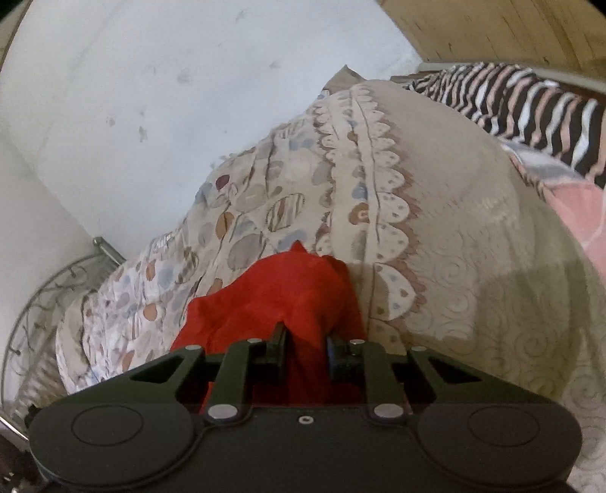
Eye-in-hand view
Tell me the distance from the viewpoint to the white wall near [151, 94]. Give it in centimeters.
Roughly 118.1 centimeters

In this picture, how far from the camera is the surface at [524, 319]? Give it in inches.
Roughly 4.5 inches

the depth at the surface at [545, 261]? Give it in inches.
Roughly 4.8 inches

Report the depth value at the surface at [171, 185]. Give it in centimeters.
Roughly 151.7 centimeters

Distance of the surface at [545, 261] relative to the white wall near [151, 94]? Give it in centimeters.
Roughly 170.7 centimeters

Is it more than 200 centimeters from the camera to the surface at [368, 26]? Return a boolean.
False

